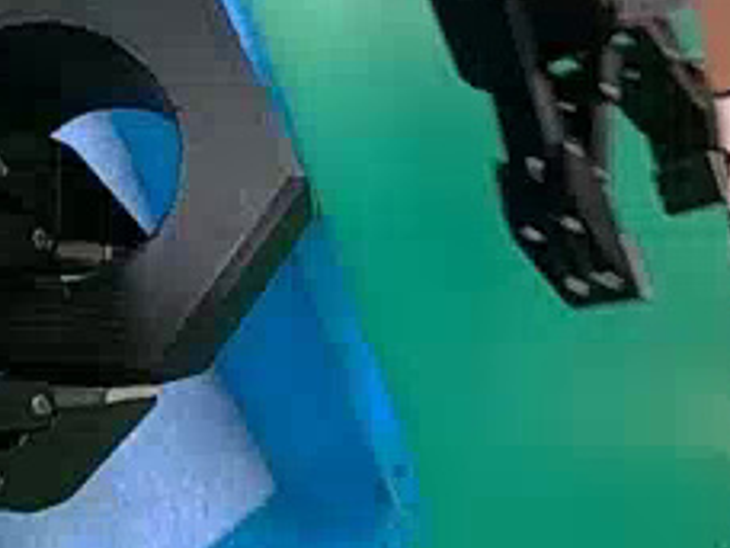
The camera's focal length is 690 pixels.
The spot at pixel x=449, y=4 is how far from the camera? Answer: 20.2 centimetres
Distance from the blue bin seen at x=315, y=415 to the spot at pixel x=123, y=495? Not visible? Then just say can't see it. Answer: 9.4 centimetres
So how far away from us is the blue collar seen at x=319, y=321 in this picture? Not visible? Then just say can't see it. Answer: can't see it
